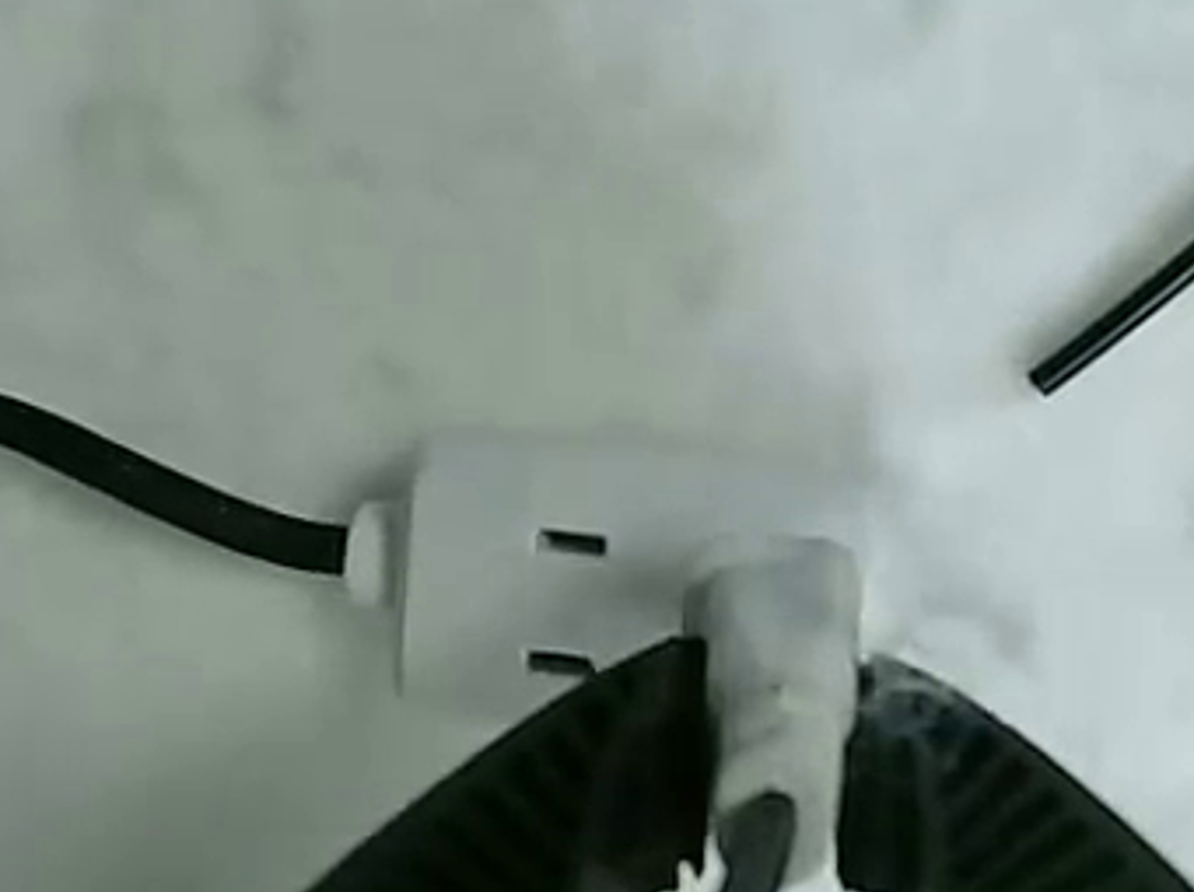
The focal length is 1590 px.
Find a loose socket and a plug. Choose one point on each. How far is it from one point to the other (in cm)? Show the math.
Loose socket: at (526, 578), depth: about 16.3 cm
Plug: at (775, 624), depth: about 13.1 cm
Gap in the image plane: about 2.6 cm
Depth gap = 16.3 - 13.1 = 3.2 cm
Total distance = sqrt(gap in the image plane^2 + depth gap^2) = sqrt(2.6^2 + 3.2^2) = 4.1 cm
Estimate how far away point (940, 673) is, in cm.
16.8
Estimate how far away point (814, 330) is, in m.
0.17
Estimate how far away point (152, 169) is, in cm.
17.0
